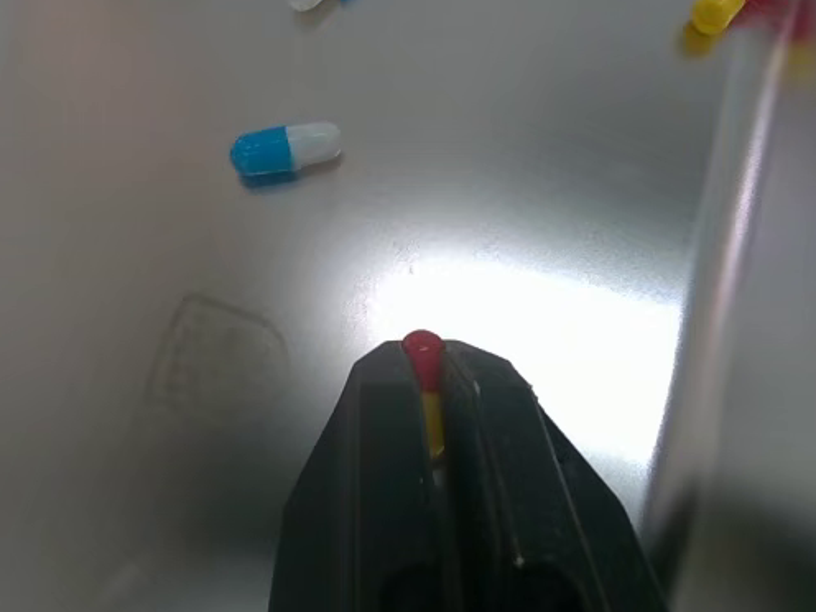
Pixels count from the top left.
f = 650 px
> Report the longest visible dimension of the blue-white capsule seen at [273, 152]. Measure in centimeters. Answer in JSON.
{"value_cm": 2.0}
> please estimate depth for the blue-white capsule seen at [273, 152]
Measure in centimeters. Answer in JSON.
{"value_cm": 11.7}
